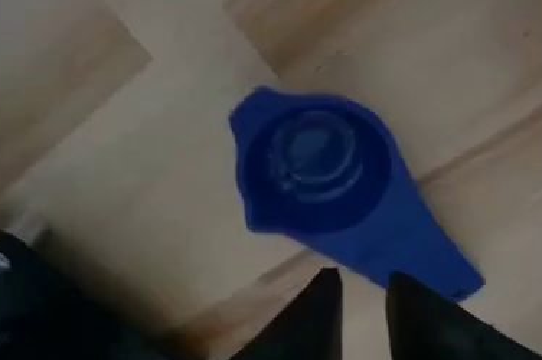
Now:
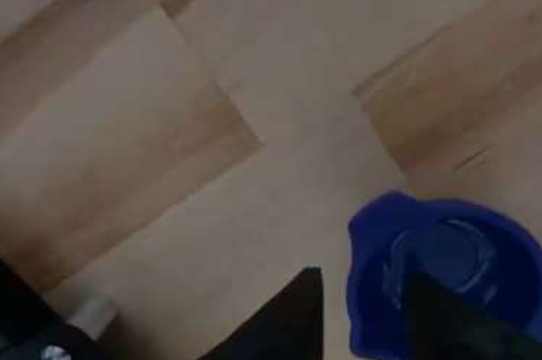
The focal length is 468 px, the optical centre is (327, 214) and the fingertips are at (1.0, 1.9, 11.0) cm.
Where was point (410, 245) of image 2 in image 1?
[288, 135]
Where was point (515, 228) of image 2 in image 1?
[368, 114]
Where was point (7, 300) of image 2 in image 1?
out of view
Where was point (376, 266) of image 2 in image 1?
[260, 154]
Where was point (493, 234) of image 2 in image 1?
[352, 121]
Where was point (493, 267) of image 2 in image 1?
[356, 150]
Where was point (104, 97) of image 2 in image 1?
out of view
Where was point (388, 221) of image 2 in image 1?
[261, 112]
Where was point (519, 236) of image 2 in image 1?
[371, 122]
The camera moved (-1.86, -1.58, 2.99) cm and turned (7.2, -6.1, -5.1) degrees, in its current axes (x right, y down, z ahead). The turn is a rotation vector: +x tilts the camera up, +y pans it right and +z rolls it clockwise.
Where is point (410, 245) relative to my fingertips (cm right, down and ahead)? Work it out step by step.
In image 1: (288, 135)
Lens distortion: small
With the camera's turn undone = (288, 135) rotated by (-7.2, 6.1, 5.1) degrees = (343, 194)
Disparity in x = 343 − 410 = -67 px
Pixels from centre = 343 − 327 = 16 px
Depth = (focal length × move right − pixels from centre × move ahead) / disparity = (468 × (-1.86) − 16 × 2.99) / (-67) = (-870.48 − 47.84) / (-67) = -918.32 / (-67) = 13.7 cm
Right of the camera = (x − centre x) × depth / focal length = (410 − 327) × 13.7 / 468 = 2.4 cm
Down from the camera = (y − centre y) × depth / focal length = (245 − 214) × 13.7 / 468 = 0.9 cm
Offset = (right, down, depth) − fingertips = (2.4, 0.9, 13.7) − (1.0, 1.9, 11.0) = (1.4, -1.0, 2.7) cm
Would the fingertips close on that exact spot? no
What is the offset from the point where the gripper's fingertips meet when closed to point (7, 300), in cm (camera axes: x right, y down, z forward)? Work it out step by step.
In image 1: out of view, so can't triangulate
Estimated depth ≈ 15.3 cm
Right of the camera = (x − centre x) × depth / focal length = (7 − 327) × 15.3 / 468 = -10.5 cm
Down from the camera = (y − centre y) × depth / focal length = (300 − 214) × 15.3 / 468 = 2.8 cm
Offset = (right, down, depth) − fingertips = (-10.5, 2.8, 15.3) − (1.0, 1.9, 11.0) = (-11.5, 0.9, 4.3) cm
Would the fingertips close on that exact spot? no
